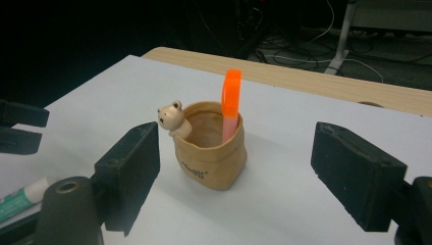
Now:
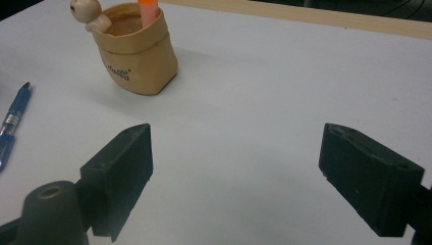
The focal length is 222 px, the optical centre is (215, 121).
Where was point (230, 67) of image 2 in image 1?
[299, 160]
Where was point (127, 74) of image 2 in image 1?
[203, 174]
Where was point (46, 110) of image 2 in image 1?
hidden
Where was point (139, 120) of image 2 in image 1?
[212, 222]
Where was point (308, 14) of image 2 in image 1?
[367, 90]
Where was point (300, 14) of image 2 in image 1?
[358, 89]
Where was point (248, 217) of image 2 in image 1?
out of view
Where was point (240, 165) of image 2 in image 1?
out of view
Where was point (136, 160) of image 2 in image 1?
on the gripper
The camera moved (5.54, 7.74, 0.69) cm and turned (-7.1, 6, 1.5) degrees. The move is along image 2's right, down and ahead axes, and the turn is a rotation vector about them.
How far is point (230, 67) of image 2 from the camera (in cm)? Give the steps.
Match in image 1: (299, 160)
Lens distortion: small
With the camera's turn undone = (299, 160) rotated by (7.1, -6, -1.5) degrees = (273, 129)
Parallax in y = 129 - 67 = 62 px
Pixels from centre = 129 - 121 = 8 px
Depth = (focal length · move down - pixels from centre · move ahead) / parallax = (222 · 7.74 - 8 · 0.69) / 62 = (1718.28 - 5.52) / 62 = 1712.76 / 62 = 27.6 cm
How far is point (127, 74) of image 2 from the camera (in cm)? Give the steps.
Match in image 1: (203, 174)
Lens distortion: small
With the camera's turn undone = (203, 174) rotated by (7.1, -6, -1.5) degrees = (181, 147)
Parallax in y = 147 - 74 = 73 px
Pixels from centre = 147 - 121 = 26 px
Depth = (focal length · move down - pixels from centre · move ahead) / parallax = (222 · 7.74 - 26 · 0.69) / 73 = (1718.28 - 17.94) / 73 = 1700.34 / 73 = 23.3 cm
